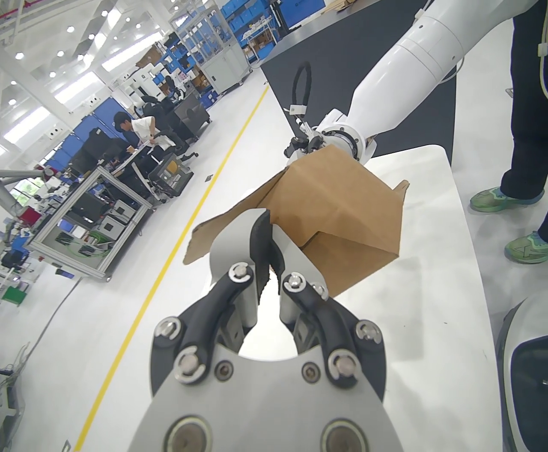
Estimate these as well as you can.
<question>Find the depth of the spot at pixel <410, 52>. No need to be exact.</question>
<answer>Estimated at 25 cm.</answer>
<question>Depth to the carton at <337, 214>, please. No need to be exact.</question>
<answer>It's 11 cm away.</answer>
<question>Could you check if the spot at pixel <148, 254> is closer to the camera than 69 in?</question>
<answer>No</answer>
